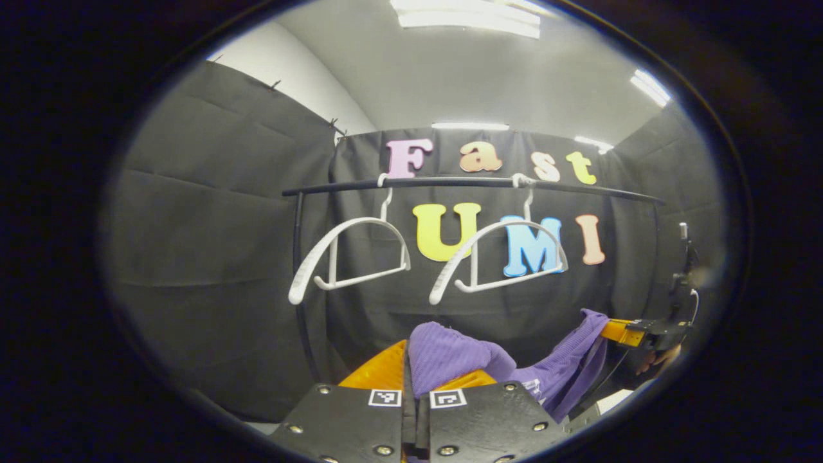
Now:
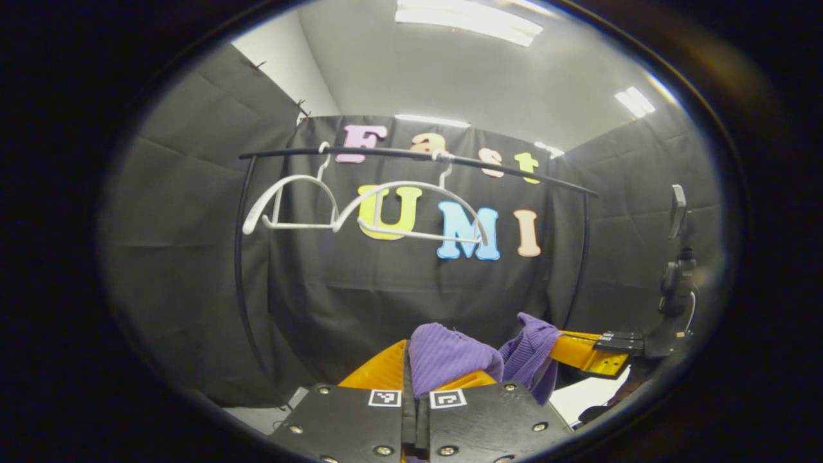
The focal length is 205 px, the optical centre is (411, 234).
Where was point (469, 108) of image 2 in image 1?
[503, 108]
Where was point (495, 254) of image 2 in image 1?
[561, 266]
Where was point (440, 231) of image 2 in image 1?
[504, 249]
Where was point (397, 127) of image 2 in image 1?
[441, 138]
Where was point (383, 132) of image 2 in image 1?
[428, 146]
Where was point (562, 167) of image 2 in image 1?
[613, 163]
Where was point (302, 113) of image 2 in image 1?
[338, 132]
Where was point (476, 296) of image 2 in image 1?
[544, 313]
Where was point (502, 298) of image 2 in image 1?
[570, 311]
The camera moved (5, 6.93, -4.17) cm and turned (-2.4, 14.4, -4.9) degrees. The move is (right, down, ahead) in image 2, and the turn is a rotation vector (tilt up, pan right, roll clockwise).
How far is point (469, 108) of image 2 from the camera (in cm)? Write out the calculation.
In image 1: (503, 108)
Lens distortion: too large to triangulate
Estimated depth ≈ 212.3 cm
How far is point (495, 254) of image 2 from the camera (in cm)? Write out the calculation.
In image 1: (561, 266)
Lens distortion: too large to triangulate
Estimated depth ≈ 90.9 cm
